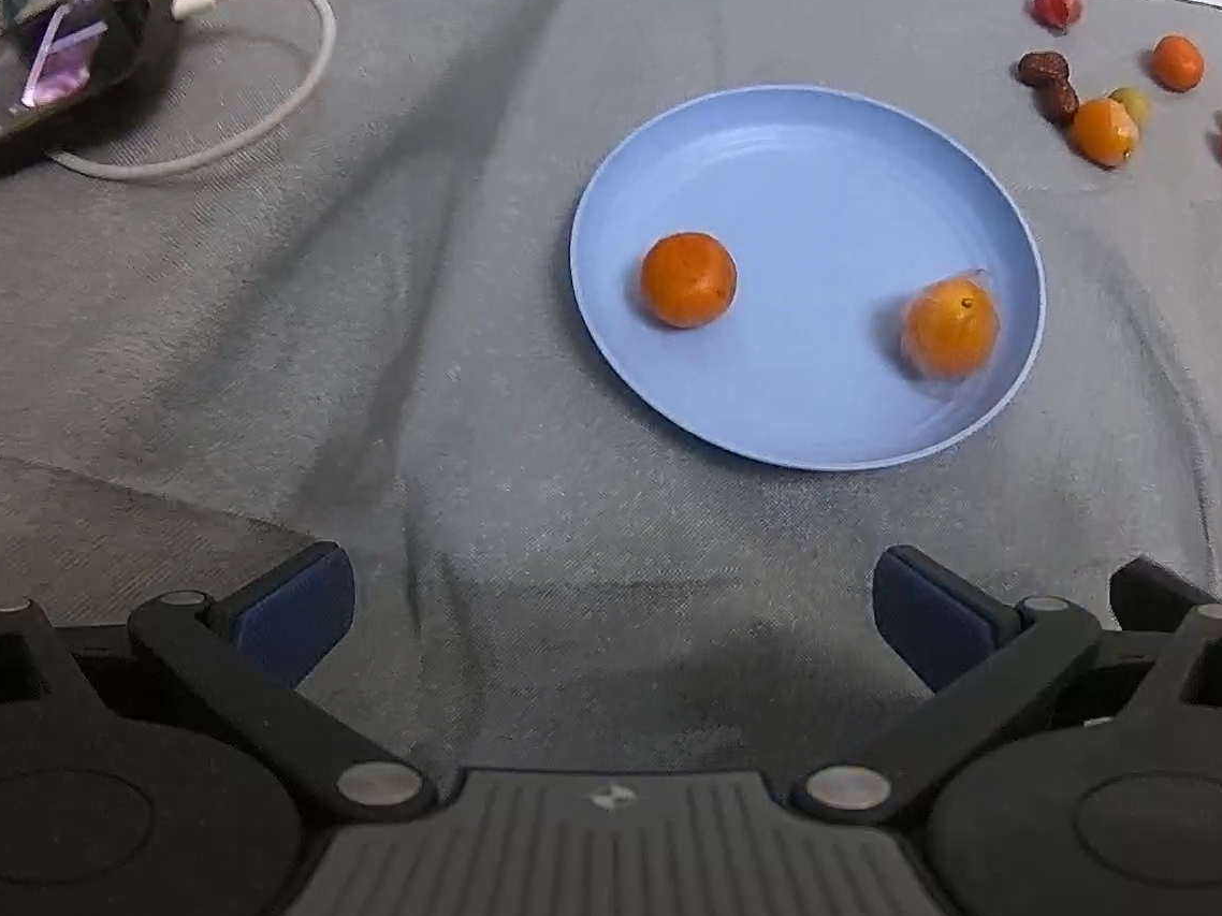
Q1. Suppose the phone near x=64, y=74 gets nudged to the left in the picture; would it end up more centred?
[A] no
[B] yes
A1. [A]

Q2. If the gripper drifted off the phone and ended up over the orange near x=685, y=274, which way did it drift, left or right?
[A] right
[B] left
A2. [A]

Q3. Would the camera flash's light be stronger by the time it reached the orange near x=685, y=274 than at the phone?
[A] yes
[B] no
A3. [B]

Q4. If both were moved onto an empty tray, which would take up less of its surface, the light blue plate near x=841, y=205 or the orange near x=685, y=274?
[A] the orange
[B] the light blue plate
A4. [A]

